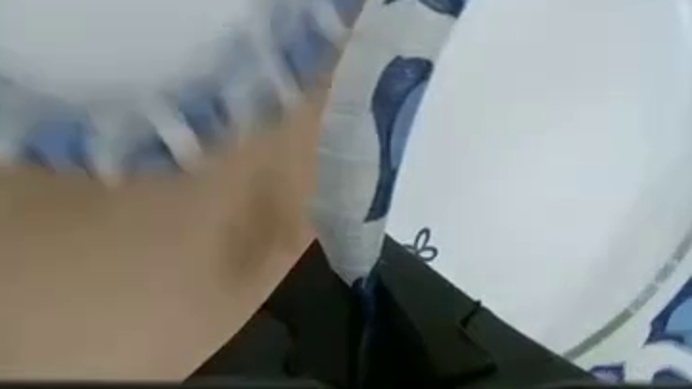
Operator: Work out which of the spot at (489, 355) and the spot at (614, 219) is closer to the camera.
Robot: The spot at (489, 355) is closest.
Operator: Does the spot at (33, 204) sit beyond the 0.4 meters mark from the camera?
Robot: nope
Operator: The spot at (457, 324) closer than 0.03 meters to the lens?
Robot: nope
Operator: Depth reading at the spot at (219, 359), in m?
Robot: Looks like 0.064 meters.
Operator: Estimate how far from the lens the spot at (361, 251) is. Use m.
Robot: It's roughly 0.090 meters from the lens.
